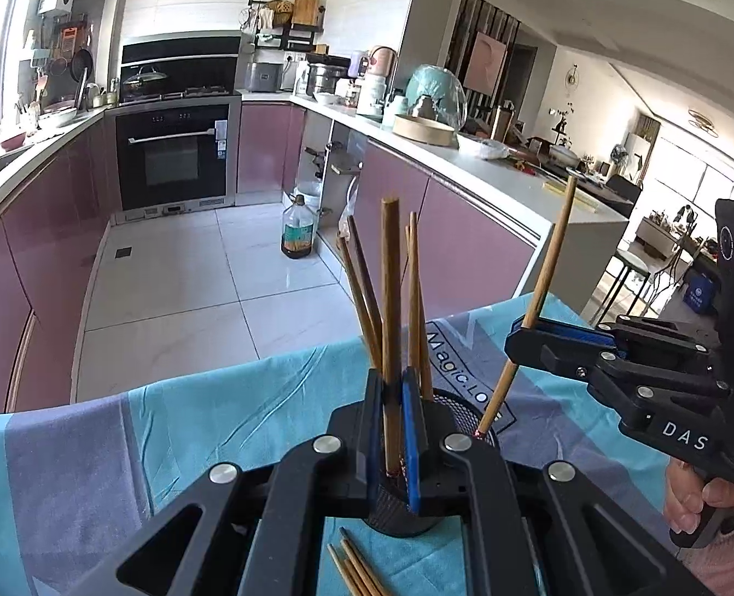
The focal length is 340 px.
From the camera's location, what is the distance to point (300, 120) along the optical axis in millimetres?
1851

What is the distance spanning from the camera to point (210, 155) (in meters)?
1.88

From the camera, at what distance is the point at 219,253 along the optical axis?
1737 mm

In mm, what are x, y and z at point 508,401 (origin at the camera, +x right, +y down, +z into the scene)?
(157, 117, 343)

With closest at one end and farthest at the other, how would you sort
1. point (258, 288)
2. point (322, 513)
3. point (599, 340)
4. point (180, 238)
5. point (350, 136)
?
point (322, 513), point (599, 340), point (350, 136), point (258, 288), point (180, 238)

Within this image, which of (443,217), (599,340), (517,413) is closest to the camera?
(599,340)

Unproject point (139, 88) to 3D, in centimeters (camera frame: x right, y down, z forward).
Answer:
(-145.1, -128.4, 142.5)

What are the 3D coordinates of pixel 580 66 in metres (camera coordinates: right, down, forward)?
(2.995, -3.339, 3.231)

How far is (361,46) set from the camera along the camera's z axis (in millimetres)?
1631

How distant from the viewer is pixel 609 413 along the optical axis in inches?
13.43

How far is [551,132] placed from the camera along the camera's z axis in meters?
3.87

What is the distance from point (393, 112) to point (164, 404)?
4.645 feet

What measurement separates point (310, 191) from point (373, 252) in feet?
2.53

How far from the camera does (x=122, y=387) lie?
0.98m

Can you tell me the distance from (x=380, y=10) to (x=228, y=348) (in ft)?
6.34

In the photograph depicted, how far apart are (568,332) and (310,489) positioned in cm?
13.9

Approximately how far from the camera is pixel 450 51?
2621 millimetres

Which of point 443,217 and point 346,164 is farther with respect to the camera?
point 346,164

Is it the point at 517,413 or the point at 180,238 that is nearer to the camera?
the point at 517,413

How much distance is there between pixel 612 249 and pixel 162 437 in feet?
4.25

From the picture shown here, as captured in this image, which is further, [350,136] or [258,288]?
[258,288]

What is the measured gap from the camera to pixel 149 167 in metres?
1.70

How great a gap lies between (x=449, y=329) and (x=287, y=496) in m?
0.38
